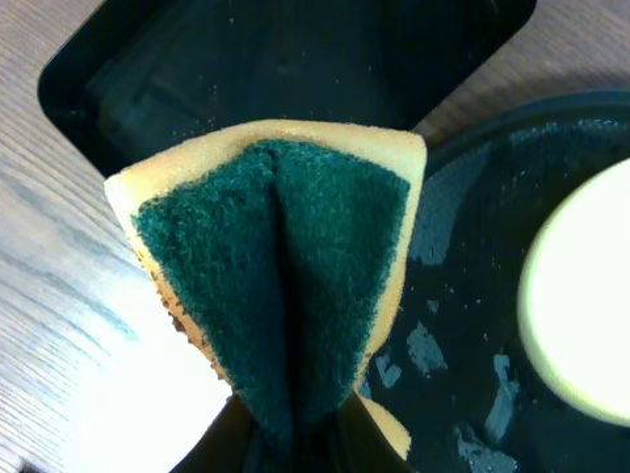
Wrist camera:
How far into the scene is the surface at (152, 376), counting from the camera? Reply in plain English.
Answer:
The camera is 323 millimeters from the surface at (152, 376).
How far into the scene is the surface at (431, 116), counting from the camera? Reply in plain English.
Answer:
About 302 millimeters from the camera.
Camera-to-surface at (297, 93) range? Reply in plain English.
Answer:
It's 299 millimeters away.
